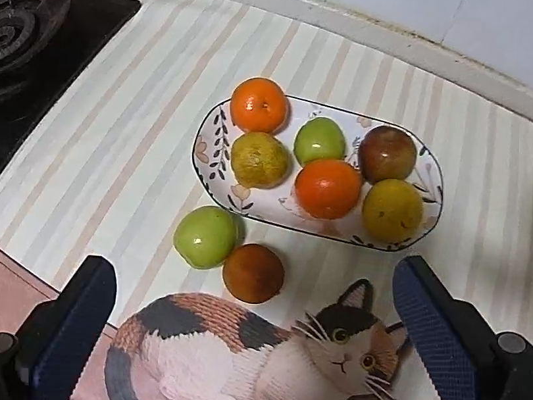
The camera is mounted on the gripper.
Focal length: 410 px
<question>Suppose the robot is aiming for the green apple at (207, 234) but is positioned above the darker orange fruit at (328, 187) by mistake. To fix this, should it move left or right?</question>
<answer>left</answer>
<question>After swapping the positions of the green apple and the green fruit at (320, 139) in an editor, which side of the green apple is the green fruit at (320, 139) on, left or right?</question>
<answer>left</answer>
